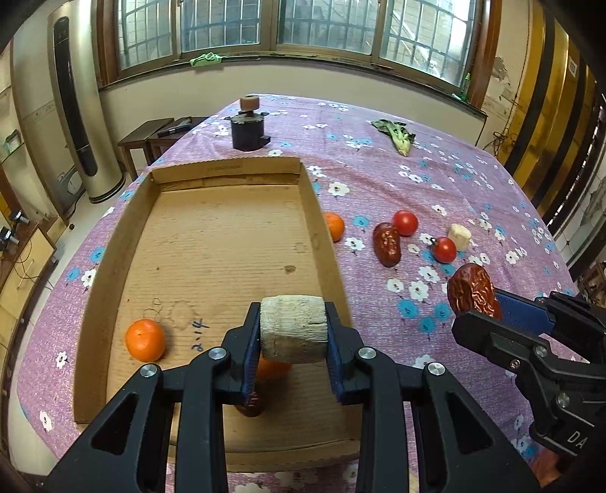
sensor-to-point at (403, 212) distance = 0.249 m
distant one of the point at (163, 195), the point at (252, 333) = the point at (163, 195)
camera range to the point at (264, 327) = 0.099 m
